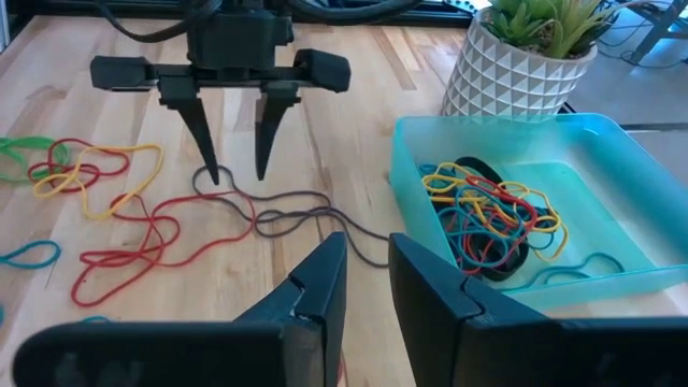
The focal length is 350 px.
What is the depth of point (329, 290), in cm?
6.9
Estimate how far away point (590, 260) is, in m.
0.333
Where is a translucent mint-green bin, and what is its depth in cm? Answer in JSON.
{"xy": [570, 154], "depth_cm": 41.9}
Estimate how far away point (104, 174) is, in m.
0.332
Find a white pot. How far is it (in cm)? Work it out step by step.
Position in the image: (510, 82)
Endpoints: (458, 59), (566, 97)
Span in pixels = sqrt((566 - 458)**2 + (97 - 59)**2) = 114 px
Physical span ~ 11.9 cm
Depth = focal length * physical span / span in pixels = 350 * 11.9 / 114 = 36.5 cm
